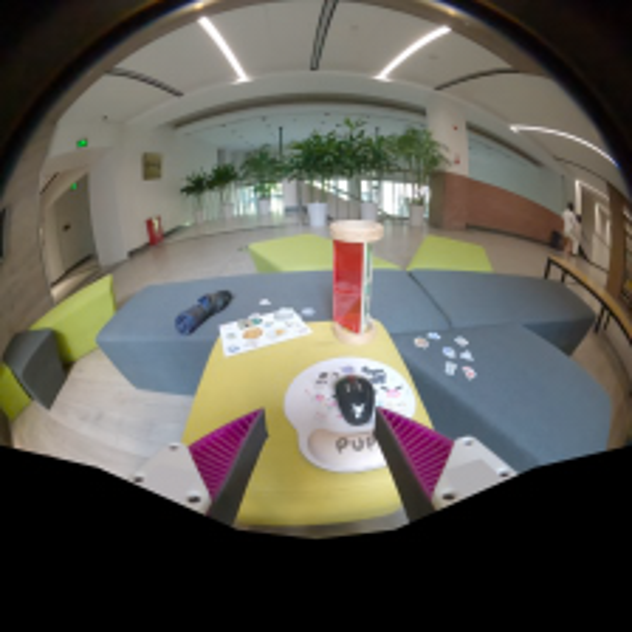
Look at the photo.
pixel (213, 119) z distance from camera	4.21 metres
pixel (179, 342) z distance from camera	0.69 metres
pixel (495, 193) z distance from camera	4.11 metres
